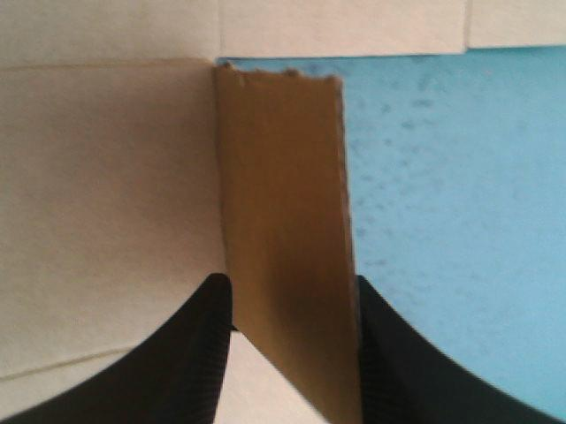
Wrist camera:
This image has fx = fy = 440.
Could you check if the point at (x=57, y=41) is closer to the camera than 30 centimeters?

yes

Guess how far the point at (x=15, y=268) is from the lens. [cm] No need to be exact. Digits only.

13

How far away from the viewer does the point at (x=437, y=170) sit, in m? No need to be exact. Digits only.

0.19

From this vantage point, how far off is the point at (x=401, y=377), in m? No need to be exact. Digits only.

0.07

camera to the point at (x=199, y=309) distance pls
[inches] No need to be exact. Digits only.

4

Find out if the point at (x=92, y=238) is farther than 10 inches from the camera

no

